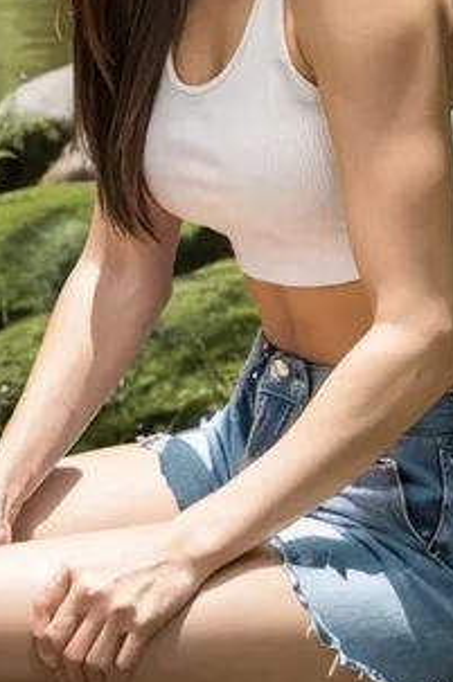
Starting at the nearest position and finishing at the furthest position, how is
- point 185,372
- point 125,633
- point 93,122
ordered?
point 125,633
point 93,122
point 185,372

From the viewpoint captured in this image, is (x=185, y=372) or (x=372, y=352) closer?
(x=372, y=352)

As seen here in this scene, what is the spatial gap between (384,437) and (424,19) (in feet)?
1.50

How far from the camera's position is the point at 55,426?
2.96 metres

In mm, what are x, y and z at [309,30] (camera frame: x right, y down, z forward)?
(92, -342, 2581)

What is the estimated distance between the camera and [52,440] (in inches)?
116

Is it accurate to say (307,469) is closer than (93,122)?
Yes

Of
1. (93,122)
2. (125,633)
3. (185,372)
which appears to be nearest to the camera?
(125,633)

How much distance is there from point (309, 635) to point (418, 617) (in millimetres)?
129

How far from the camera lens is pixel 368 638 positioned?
254cm

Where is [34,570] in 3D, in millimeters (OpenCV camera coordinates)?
(-202, 242, 2490)

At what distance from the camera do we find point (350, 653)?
2.54 metres

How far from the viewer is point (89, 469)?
117 inches

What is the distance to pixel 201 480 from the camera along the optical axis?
292 cm

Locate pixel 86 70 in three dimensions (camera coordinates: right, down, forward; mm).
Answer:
(-176, -341, 2953)

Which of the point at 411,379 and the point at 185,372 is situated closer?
the point at 411,379

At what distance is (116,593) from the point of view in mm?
2440

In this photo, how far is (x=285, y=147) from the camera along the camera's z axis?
2.64 metres

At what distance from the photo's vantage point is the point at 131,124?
284 centimetres

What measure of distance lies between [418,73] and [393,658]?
63 cm

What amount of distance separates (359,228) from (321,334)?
9.2 inches

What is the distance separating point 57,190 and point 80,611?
394cm

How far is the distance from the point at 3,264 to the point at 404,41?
3.47 m
